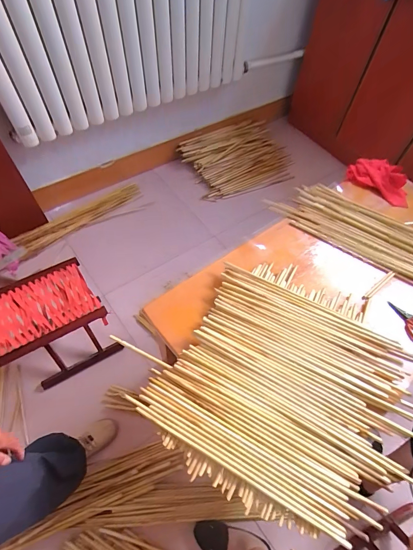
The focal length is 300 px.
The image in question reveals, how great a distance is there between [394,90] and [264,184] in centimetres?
63.2

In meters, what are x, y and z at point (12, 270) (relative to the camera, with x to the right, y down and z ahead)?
(-0.748, -0.010, 1.199)

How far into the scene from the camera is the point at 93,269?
54.21 inches

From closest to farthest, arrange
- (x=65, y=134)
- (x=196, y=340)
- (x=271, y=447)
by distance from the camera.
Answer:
(x=271, y=447)
(x=196, y=340)
(x=65, y=134)

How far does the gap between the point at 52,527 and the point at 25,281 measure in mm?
720

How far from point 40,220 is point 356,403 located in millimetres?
1389

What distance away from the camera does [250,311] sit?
2.472ft

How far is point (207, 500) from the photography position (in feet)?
2.75

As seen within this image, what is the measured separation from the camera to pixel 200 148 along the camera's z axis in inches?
64.30

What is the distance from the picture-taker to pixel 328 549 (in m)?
0.80

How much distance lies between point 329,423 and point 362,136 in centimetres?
134.4

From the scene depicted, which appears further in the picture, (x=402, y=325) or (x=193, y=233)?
(x=193, y=233)

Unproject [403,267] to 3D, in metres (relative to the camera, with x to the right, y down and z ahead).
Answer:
(0.565, -0.019, 0.837)

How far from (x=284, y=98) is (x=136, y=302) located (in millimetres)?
1434

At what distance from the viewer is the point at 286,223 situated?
0.94 m

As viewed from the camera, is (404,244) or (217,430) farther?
(404,244)

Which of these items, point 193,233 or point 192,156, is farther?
point 192,156

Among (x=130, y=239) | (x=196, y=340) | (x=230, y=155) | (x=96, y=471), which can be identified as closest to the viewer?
(x=196, y=340)

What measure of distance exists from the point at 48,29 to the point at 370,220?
1.29m

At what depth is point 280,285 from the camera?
0.81m

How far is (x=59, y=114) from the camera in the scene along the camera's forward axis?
1170mm

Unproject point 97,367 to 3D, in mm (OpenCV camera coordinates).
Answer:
(-396, 342, 1082)

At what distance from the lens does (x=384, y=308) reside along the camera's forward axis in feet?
2.57
